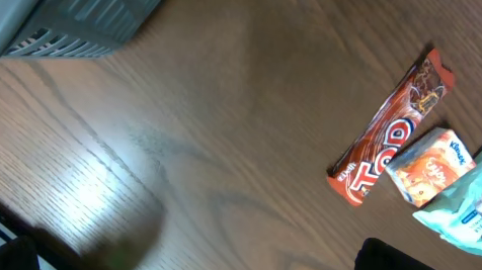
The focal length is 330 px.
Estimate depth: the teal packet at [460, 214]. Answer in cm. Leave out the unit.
33.6
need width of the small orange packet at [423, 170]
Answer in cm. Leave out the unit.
5.4
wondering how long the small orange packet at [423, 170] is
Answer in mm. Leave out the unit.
77
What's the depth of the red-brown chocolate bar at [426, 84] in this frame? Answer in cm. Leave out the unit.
33.6
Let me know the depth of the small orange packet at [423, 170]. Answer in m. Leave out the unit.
0.335
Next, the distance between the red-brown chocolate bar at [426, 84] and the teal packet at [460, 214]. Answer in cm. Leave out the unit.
14.0
